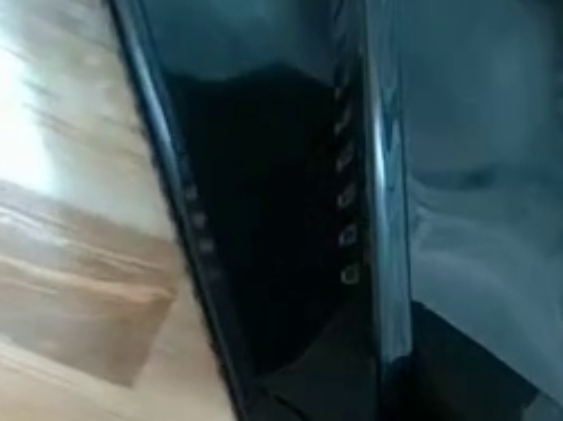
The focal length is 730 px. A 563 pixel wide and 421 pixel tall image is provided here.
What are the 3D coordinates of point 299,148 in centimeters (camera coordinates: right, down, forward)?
(0.5, -1.7, 20.3)

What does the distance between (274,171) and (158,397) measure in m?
0.07

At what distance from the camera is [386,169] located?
0.09 m

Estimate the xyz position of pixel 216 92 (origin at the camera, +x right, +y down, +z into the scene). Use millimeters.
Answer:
(-17, -32, 199)

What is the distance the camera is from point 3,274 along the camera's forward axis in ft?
0.60

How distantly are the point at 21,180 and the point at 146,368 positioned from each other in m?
0.06

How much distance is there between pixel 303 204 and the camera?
0.20 metres

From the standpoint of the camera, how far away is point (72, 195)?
19.3 cm

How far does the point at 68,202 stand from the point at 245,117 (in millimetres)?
52

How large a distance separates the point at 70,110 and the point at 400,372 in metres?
0.14

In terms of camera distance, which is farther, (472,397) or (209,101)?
(209,101)

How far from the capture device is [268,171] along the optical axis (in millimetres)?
200

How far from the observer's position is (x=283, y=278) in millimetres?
197

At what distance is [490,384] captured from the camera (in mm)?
76

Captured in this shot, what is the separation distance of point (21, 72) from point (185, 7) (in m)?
0.05

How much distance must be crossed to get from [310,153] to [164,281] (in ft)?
0.18

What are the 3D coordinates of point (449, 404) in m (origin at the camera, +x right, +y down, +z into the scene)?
(0.017, 0.020, 0.073)

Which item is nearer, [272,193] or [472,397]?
[472,397]

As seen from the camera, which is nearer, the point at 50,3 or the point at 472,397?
the point at 472,397

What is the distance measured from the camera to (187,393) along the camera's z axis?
20.1 cm

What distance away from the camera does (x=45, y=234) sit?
18.9cm
